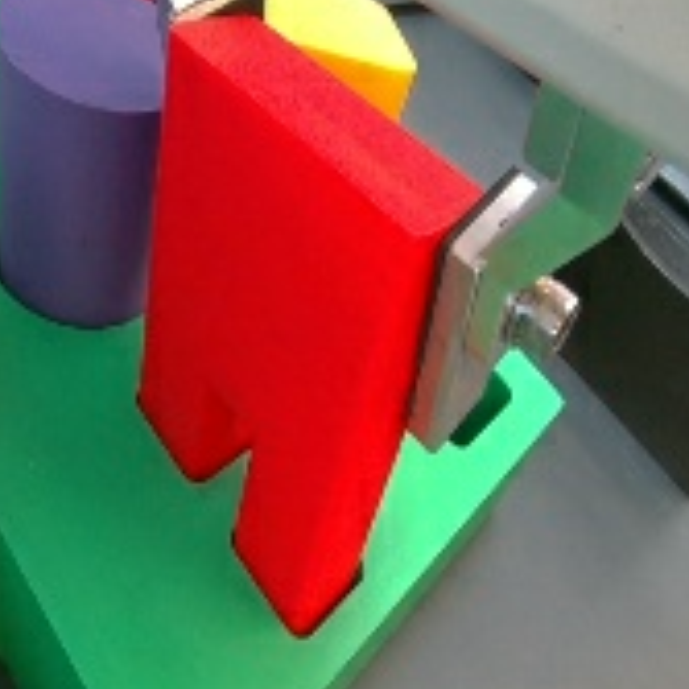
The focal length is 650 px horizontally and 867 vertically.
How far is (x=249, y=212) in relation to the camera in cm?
11.9

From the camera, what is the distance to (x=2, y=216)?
0.534 ft

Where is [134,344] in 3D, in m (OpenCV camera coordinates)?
(-0.057, 0.000, 0.171)

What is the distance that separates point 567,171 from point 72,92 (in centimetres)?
10.5

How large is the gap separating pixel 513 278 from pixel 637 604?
0.203m

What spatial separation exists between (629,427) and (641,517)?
4.4cm

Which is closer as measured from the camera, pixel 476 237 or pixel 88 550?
pixel 476 237

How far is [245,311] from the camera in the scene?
0.410 ft

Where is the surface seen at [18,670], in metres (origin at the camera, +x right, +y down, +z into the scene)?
(-0.078, 0.059, 0.144)

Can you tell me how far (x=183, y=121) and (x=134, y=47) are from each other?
0.161 ft

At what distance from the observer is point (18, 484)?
0.133 meters

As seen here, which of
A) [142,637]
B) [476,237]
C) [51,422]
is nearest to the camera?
[476,237]

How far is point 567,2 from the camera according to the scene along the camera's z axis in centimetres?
7.2

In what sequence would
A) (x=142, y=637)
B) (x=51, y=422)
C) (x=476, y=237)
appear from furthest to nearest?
(x=51, y=422)
(x=142, y=637)
(x=476, y=237)

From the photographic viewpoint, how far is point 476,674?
8.46 inches

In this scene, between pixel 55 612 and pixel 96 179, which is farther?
pixel 96 179

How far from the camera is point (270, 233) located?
0.117 metres

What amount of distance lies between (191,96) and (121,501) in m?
0.068

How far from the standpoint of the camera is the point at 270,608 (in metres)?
0.142

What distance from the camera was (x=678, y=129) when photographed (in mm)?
69

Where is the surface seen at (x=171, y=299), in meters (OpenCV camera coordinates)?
(-0.038, -0.007, 0.139)

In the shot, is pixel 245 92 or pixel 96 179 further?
pixel 96 179

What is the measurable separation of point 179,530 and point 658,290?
24.7 centimetres
